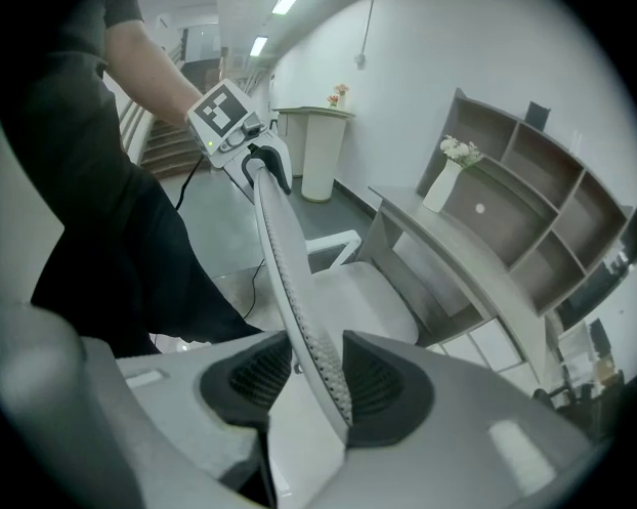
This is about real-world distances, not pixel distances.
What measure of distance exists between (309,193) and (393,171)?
0.739 meters

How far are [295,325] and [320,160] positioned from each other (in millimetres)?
1350

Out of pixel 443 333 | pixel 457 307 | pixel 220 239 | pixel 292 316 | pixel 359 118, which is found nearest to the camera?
pixel 292 316

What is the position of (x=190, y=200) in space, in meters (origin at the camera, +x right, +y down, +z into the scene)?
(-1.259, -0.540, 1.222)

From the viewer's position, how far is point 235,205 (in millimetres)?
1217

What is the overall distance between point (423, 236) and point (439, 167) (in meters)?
0.432

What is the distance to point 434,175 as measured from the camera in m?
0.636

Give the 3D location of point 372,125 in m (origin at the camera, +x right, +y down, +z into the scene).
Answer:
(0.446, -1.071, 1.022)

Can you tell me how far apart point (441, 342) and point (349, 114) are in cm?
150.0

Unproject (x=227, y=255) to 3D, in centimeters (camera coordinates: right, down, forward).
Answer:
(-54.3, 0.6, 84.7)

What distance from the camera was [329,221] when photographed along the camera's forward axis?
3.945 feet

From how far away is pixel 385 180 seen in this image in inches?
43.29

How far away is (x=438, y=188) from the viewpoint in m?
0.569

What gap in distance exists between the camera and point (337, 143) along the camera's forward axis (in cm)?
108.6

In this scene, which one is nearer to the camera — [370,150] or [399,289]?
[399,289]

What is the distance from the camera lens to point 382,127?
3.118 ft

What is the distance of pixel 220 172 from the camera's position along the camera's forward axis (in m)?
1.750

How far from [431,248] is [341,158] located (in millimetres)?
1419

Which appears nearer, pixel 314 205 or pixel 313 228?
pixel 313 228

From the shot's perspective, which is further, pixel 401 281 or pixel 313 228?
pixel 313 228

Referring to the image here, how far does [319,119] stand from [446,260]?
1.213m

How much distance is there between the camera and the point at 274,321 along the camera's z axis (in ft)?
2.775

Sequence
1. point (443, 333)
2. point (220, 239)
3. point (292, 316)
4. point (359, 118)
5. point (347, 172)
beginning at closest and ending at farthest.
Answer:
1. point (292, 316)
2. point (443, 333)
3. point (220, 239)
4. point (359, 118)
5. point (347, 172)
